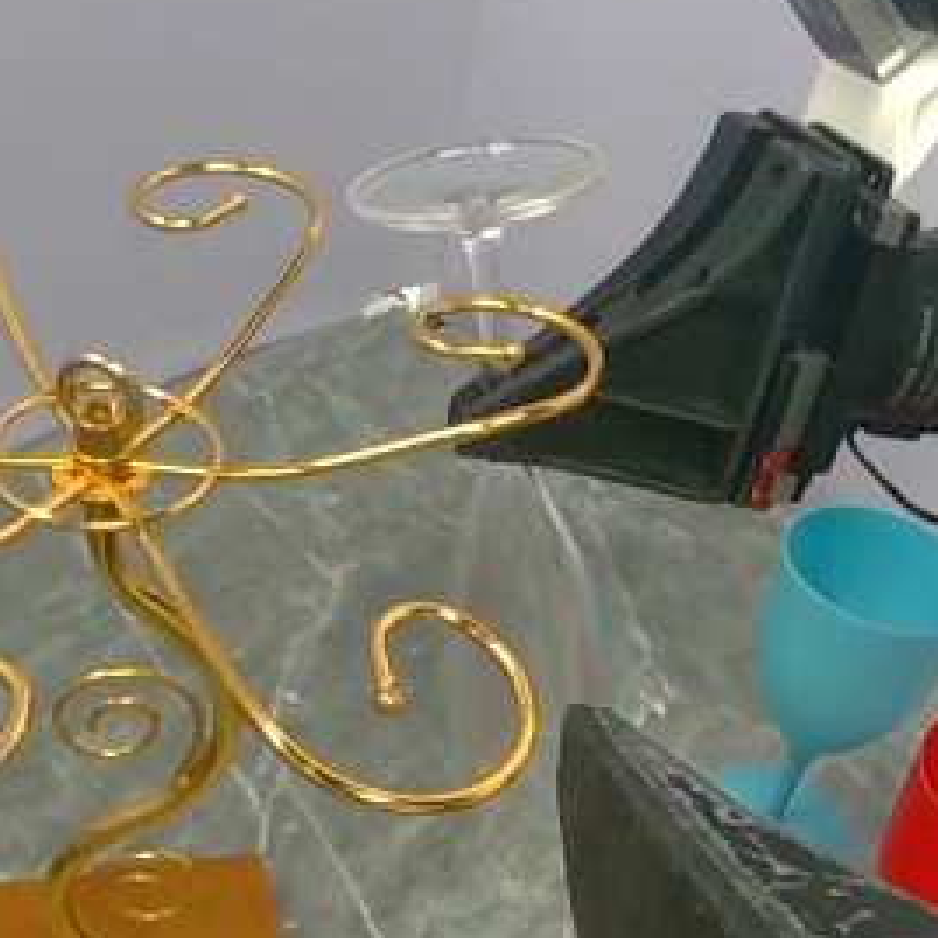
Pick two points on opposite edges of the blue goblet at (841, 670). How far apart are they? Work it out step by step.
Physical span ≈ 7.0 cm
Edge pixels: (759, 627), (914, 709)
Span in the image = sqrt((914 - 759)^2 + (709 - 627)^2) = 175 px
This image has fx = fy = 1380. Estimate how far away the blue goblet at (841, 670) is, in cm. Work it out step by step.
Distance from the camera = focal length * physical span / span in the image = 1380 * 7.0 / 175 = 55.2 cm
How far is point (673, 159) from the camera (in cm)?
87.8
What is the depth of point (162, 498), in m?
0.832
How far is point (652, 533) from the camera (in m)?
0.844
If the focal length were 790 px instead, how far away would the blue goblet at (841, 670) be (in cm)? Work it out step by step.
Distance from the camera = focal length * physical span / span in the image = 790 * 7.0 / 175 = 31.6 cm
